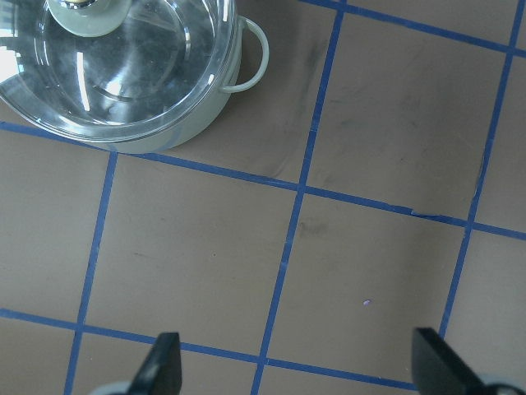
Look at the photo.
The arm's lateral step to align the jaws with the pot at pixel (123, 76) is 6.5 in left.
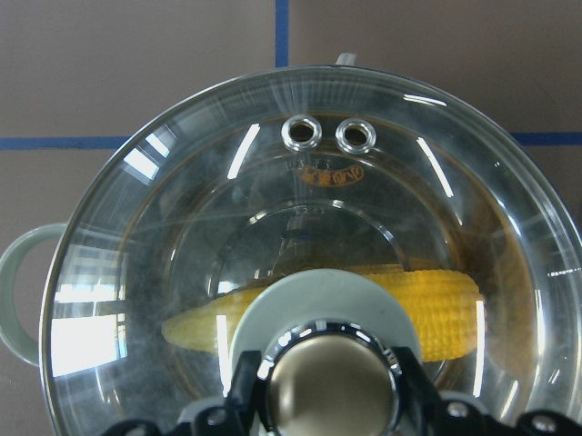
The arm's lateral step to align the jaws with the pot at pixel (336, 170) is 0.5 in right.
